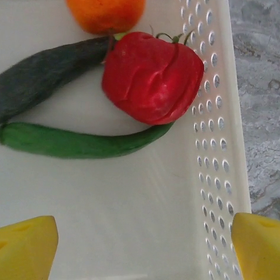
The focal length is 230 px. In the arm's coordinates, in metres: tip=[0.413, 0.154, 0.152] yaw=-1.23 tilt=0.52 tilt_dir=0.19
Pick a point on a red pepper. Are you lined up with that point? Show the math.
Red pepper: pixel (150, 77)
Where the gripper would land: (133, 187)
Gap right in the image: about 0.009 m
Gap up in the image: about 0.080 m
Image right, in the arm's axes = (cos(yaw), sin(yaw)) = (cos(-1.23), sin(-1.23)) = (0.334, -0.942)
Image up, in the arm's axes = (-sin(yaw), cos(yaw)) = (0.942, 0.334)
Move = gap right * image right + gap up * image up = 0.009 * (0.334, -0.942) + 0.080 * (0.942, 0.334) = (0.078, 0.018) m
Goal = tip + move = (0.413, 0.154) + (0.078, 0.018) = (0.491, 0.172) m
Distance to move = sqrt(0.078^2 + 0.018^2) = 0.080 m
Lined up (within 0.02 m)? 0.080 >= 0.02, so no
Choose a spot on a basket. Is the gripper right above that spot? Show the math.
Basket: pixel (212, 145)
Where the gripper would land: (133, 187)
Gap right in the image: about 0.058 m
Gap up in the image: about 0.036 m
Image right, in the arm's axes = (cos(yaw), sin(yaw)) = (cos(-1.23), sin(-1.23)) = (0.334, -0.942)
Image up, in the arm's axes = (-sin(yaw), cos(yaw)) = (0.942, 0.334)
Move = gap right * image right + gap up * image up = 0.058 * (0.334, -0.942) + 0.036 * (0.942, 0.334) = (0.053, -0.043) m
Goal = tip + move = (0.413, 0.154) + (0.053, -0.043) = (0.466, 0.111) m
Distance to move = sqrt(0.053^2 + (-0.043)^2) = 0.068 m
Lined up (within 0.02 m)? 0.068 >= 0.02, so no
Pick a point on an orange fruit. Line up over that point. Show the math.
Orange fruit: pixel (105, 9)
Where the gripper would land: (133, 187)
Gap right in the image: about -0.020 m
Gap up in the image: about 0.134 m
Image right, in the arm's axes = (cos(yaw), sin(yaw)) = (cos(-1.23), sin(-1.23)) = (0.334, -0.942)
Image up, in the arm's axes = (-sin(yaw), cos(yaw)) = (0.942, 0.334)
Move = gap right * image right + gap up * image up = -0.020 * (0.334, -0.942) + 0.134 * (0.942, 0.334) = (0.120, 0.064) m
Goal = tip + move = (0.413, 0.154) + (0.120, 0.064) = (0.533, 0.218) m
Distance to move = sqrt(0.120^2 + 0.064^2) = 0.136 m
Lined up before the move (within 0.02 m)? 0.136 >= 0.02, so no
